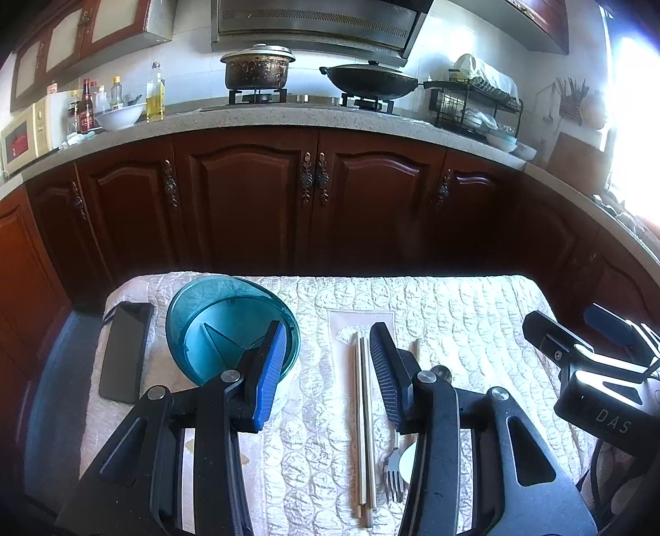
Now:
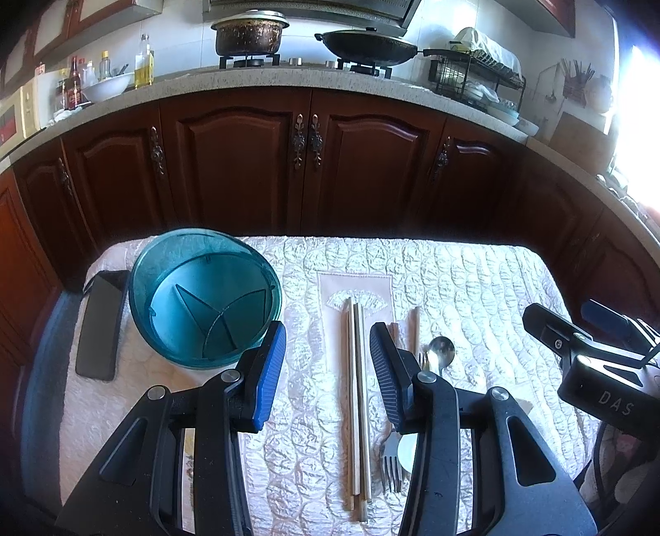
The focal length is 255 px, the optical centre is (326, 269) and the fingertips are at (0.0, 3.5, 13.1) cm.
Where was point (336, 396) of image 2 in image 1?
[345, 419]
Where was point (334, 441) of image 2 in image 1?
[343, 458]
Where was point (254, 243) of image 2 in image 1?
[270, 284]
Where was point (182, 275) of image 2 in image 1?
[209, 315]
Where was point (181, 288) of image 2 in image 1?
[208, 327]
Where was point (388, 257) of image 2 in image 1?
[391, 295]
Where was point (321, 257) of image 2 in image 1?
[330, 297]
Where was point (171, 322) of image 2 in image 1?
[200, 356]
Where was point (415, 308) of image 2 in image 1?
[415, 340]
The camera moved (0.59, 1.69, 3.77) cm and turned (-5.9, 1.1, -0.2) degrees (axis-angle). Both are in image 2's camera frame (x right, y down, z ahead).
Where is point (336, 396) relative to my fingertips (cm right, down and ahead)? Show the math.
Same point in image 1: (345, 419)
Lens distortion: too large to triangulate
Depth ~ 24.6 cm
Right of the camera ~ 1.0 cm
Down from the camera ~ 13.4 cm
Offset = (right, down, depth) - fingertips = (1.0, 13.4, 24.6) - (0.0, 3.5, 13.1) = (1.0, 9.9, 11.5) cm
Would closing now pinch that exact spot? no
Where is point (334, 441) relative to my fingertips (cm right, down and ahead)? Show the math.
Same point in image 1: (343, 458)
Lens distortion: too large to triangulate
Depth ~ 20.9 cm
Right of the camera ~ 0.8 cm
Down from the camera ~ 16.9 cm
Offset = (right, down, depth) - fingertips = (0.8, 16.9, 20.9) - (0.0, 3.5, 13.1) = (0.8, 13.4, 7.8) cm
Would closing now pinch that exact spot? no
